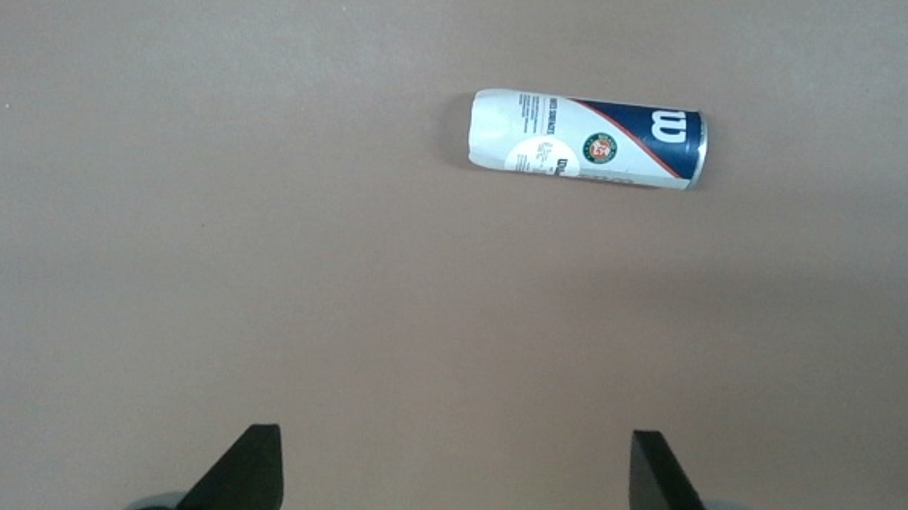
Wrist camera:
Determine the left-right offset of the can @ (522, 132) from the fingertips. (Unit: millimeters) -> Maybe 35 millimeters to the right.
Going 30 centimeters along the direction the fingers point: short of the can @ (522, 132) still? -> yes
